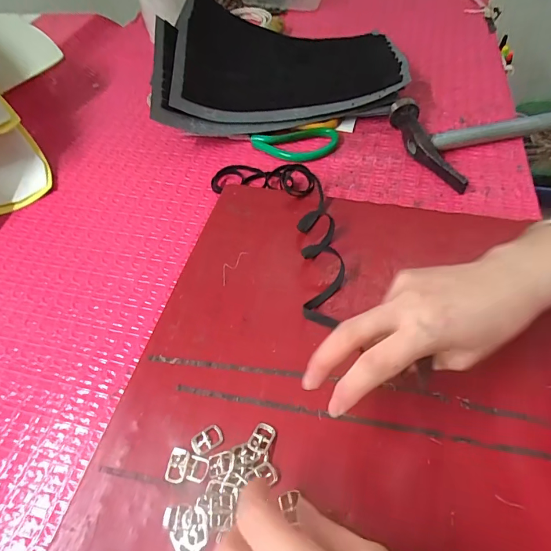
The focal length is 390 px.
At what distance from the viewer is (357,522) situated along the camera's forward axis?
23.0 cm

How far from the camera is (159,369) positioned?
0.295 meters

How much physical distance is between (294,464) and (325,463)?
20 millimetres

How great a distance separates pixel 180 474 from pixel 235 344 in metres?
0.096

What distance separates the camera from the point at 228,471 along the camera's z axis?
0.247 meters

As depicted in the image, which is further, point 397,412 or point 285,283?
point 285,283

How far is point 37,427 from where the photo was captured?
0.297m

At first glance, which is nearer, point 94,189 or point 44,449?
point 44,449

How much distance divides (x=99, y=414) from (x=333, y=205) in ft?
0.886

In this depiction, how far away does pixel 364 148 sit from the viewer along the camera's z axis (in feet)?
1.491

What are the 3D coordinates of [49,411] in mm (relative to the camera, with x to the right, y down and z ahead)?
(-175, 105, 303)

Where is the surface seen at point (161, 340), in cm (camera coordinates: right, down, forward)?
(-8.9, 5.1, 30.8)

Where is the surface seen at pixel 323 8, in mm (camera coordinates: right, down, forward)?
(87, -487, 716)

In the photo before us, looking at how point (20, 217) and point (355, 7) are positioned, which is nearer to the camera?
point (20, 217)

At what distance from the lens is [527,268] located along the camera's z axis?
0.753 feet

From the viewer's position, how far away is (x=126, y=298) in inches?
14.21

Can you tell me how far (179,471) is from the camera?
251 millimetres

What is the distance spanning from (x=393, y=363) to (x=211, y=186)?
0.304 m

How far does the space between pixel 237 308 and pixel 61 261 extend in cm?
20.2

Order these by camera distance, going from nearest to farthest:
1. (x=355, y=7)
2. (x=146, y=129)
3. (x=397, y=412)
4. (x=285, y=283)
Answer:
(x=397, y=412) → (x=285, y=283) → (x=146, y=129) → (x=355, y=7)

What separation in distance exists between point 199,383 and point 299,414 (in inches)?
2.99

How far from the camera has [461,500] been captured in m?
0.233

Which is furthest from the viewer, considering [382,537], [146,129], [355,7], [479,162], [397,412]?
[355,7]
